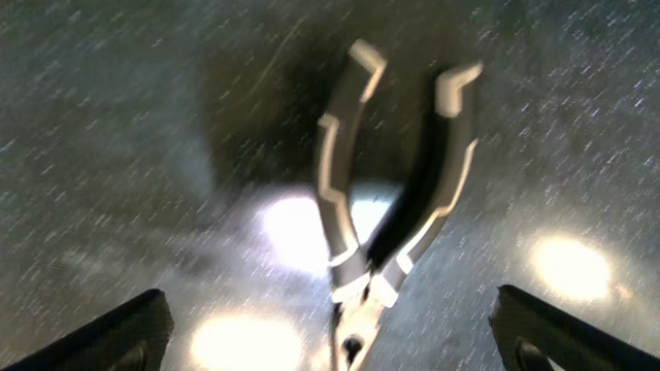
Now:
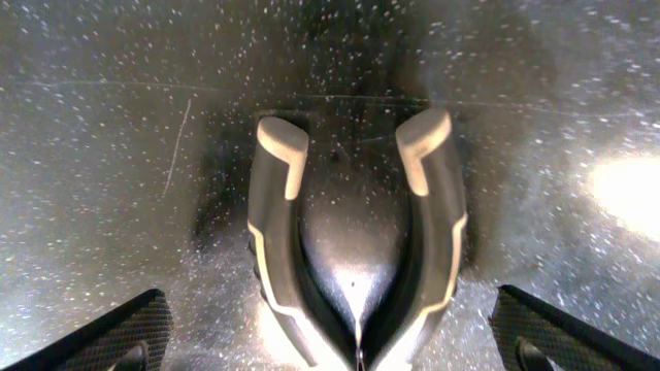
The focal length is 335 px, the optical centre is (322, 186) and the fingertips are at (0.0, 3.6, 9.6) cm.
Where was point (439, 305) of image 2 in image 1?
[447, 208]
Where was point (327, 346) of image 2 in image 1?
[352, 240]
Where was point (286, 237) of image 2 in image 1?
[354, 131]
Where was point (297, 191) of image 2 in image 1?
[369, 97]
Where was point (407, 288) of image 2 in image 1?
[422, 199]
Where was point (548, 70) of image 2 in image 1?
[536, 60]
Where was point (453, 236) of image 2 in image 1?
[466, 153]
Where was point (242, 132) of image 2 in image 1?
[330, 53]
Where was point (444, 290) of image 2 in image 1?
[453, 194]
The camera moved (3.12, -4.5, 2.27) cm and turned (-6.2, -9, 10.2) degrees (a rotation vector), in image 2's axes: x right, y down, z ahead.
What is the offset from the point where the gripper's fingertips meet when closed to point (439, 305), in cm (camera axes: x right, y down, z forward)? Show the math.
Match in image 1: (447, 208)
Lens distortion: small
Corrected for the turn = (447, 208) rotated by (6.2, 9, -10.2) degrees = (510, 143)
Disparity in y = 143 - 305 = -162 px
Pixels from centre = 143 - 186 = -43 px
Depth = (focal length * move down - pixels from centre * move ahead) / disparity = (335 * (-4.5) - (-43) * 2.27) / (-162) = (-1507.5 - (-97.61)) / (-162) = -1409.89 / (-162) = 8.7 cm
Right of the camera = (x - centre x) * depth / focal length = (439 - 322) * 8.7 / 335 = 3.0 cm
Down from the camera = (y - centre y) * depth / focal length = (305 - 186) * 8.7 / 335 = 3.1 cm
Offset = (right, down, depth) - fingertips = (3.0, 3.1, 8.7) - (0.0, 3.6, 9.6) = (3.0, -0.5, -0.9) cm
Would the fingertips close on that exact spot? maybe
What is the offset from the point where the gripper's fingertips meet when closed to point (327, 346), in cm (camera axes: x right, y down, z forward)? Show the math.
Match in image 1: (352, 240)
Lens distortion: small
Corrected for the turn = (352, 240) rotated by (6.2, 9, -10.2) degrees = (412, 193)
Disparity in y = 193 - 346 = -153 px
Pixels from centre = 193 - 186 = 7 px
Depth = (focal length * move down - pixels from centre * move ahead) / disparity = (335 * (-4.5) - 7 * 2.27) / (-153) = (-1507.5 - 15.89) / (-153) = -1523.39 / (-153) = 10.0 cm
Right of the camera = (x - centre x) * depth / focal length = (327 - 322) * 10.0 / 335 = 0.1 cm
Down from the camera = (y - centre y) * depth / focal length = (346 - 186) * 10.0 / 335 = 4.8 cm
Offset = (right, down, depth) - fingertips = (0.1, 4.8, 10.0) - (0.0, 3.6, 9.6) = (0.1, 1.2, 0.4) cm
Would the fingertips close on that exact spot? maybe
